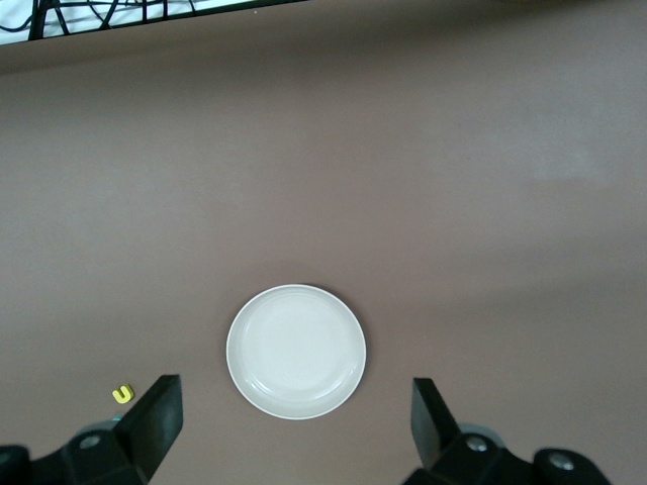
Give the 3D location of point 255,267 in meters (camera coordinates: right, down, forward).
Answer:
(-0.102, 0.033, 0.566)

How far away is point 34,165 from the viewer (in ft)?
1.84

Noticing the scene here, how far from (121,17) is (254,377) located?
54.7 cm

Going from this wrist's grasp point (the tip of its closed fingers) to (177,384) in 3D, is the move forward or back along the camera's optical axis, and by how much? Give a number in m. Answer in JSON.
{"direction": "back", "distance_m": 0.019}

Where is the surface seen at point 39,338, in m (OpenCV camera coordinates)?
(-0.430, 0.143, 0.582)

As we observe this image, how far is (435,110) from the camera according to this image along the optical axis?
0.54 m

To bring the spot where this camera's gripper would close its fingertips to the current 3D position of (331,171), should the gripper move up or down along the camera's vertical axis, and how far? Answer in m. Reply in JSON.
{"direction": "up", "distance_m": 0.163}

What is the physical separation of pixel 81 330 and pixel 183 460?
0.25 meters

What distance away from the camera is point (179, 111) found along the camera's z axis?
0.55 metres

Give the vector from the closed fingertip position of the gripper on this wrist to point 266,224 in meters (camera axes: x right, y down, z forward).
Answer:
(-0.074, -0.087, 0.397)

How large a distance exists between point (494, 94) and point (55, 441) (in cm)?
82.9

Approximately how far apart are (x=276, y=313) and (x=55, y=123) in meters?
0.42

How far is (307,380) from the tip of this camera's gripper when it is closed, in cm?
43.5

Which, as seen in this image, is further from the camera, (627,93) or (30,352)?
(30,352)

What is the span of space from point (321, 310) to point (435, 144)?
284mm

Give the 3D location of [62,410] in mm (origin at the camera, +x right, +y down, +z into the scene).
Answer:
(-402, 254, 591)

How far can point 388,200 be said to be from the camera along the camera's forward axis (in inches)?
21.83

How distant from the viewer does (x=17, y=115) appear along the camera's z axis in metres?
0.56

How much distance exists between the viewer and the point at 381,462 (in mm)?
588

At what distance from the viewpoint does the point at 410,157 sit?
1.801 feet

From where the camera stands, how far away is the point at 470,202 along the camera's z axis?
552 mm

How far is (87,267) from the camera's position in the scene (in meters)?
0.57

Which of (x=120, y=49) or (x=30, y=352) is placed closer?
(x=120, y=49)

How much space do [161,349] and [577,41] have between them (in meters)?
0.73
